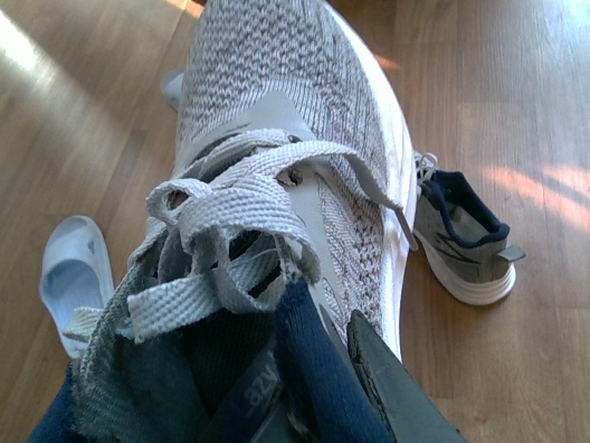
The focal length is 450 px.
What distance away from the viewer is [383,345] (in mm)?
79

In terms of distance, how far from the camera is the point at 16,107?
964mm

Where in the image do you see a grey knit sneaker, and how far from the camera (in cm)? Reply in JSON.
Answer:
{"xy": [285, 119], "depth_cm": 15.0}

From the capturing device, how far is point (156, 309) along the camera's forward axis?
0.082 metres

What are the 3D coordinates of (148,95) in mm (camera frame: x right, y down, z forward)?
(-284, -243, 867)

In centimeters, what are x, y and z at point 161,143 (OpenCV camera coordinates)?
(-23.5, -13.7, 79.0)

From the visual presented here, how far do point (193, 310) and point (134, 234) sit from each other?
66.6 centimetres

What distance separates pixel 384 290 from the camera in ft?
0.422

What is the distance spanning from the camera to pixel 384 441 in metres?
0.061

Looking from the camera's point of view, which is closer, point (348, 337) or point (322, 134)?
point (348, 337)

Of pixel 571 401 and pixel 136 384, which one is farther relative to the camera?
pixel 571 401

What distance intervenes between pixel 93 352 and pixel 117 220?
692mm

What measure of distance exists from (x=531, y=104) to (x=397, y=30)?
27.2 cm

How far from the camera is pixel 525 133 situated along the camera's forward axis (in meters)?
0.620

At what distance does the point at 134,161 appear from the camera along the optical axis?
2.577ft

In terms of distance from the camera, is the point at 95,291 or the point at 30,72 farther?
the point at 30,72

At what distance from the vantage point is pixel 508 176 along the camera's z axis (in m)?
0.597
